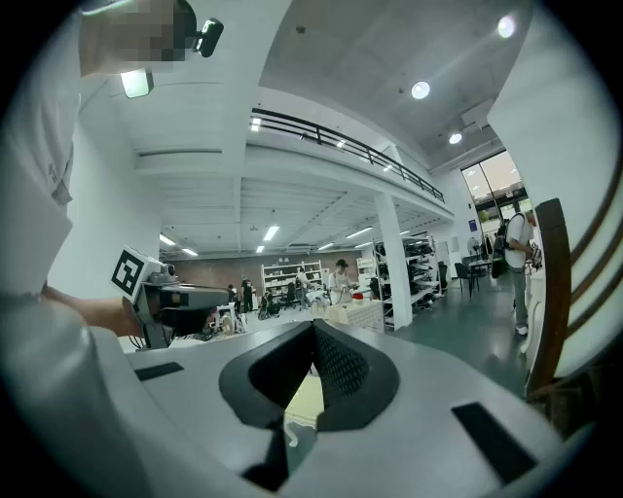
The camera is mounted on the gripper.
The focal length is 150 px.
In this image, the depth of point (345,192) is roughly 2.8 m.
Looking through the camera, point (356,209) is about 3.7 m away.
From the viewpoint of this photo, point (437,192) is 4.9 m away.
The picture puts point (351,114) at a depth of 3.0 m.
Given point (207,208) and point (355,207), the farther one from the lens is point (355,207).
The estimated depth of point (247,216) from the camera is 3.3 m.
